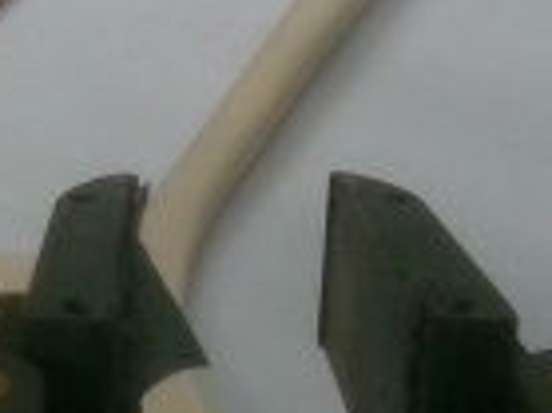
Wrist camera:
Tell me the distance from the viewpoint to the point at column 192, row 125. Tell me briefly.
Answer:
0.207 m, roughly.
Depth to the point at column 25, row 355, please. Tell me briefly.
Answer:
It's about 0.077 m away.
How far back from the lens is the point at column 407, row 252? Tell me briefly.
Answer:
I'd say 0.088 m.
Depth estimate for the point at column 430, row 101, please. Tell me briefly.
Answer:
Estimated at 0.208 m.
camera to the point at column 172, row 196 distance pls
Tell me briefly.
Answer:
Approximately 0.183 m.
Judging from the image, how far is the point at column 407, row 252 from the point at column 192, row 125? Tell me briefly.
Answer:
The distance is about 0.126 m.
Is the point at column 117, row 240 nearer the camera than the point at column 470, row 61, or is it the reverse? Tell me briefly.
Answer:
Pretty sure it's the point at column 117, row 240.
